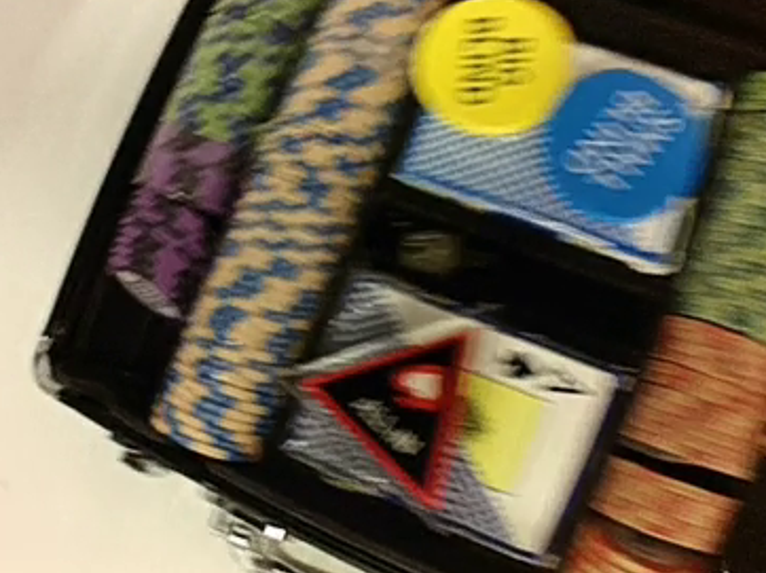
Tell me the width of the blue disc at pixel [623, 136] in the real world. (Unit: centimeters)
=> 4.7 cm
